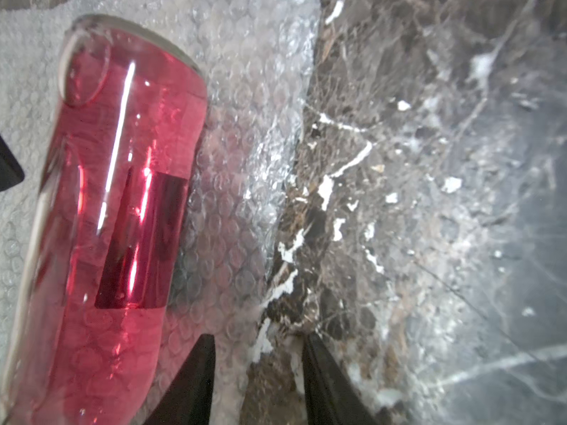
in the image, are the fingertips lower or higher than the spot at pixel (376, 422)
higher
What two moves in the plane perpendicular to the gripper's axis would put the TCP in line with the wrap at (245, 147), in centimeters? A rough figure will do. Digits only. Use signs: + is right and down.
(-1, -6)
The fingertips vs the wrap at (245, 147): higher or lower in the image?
lower
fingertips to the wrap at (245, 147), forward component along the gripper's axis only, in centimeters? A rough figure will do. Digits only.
5
